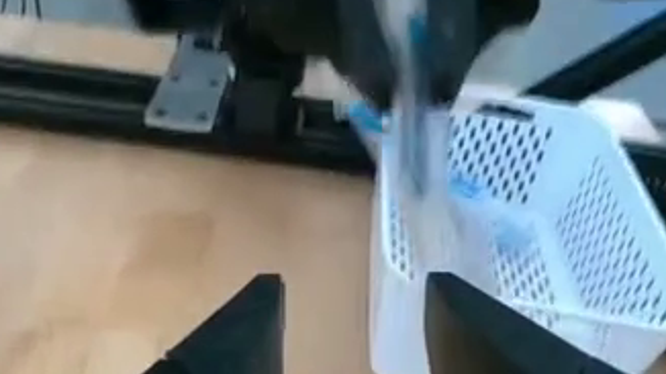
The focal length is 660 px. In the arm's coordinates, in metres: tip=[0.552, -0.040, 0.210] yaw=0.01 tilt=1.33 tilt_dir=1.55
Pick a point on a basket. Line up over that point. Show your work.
Basket: pixel (562, 248)
Where the gripper would land: below the image
Offset right in the image ≈ 0.194 m
Offset up in the image ≈ 0.256 m
Image right, in the arm's axes = (cos(yaw), sin(yaw)) = (cos(0.01), sin(0.01)) = (1.000, 0.010)
Image up, in the arm's axes = (-sin(yaw), cos(yaw)) = (-0.010, 1.000)
Move = offset right · image right + offset up · image up = 0.194 · (1.000, 0.010) + 0.256 · (-0.010, 1.000) = (0.191, 0.258) m
Goal = tip + move = (0.552, -0.040) + (0.191, 0.258) = (0.743, 0.218) m
Distance to move = √(0.191² + 0.258²) = 0.321 m
Lined up already (within 0.02 m)? 0.321 ≥ 0.02, so no
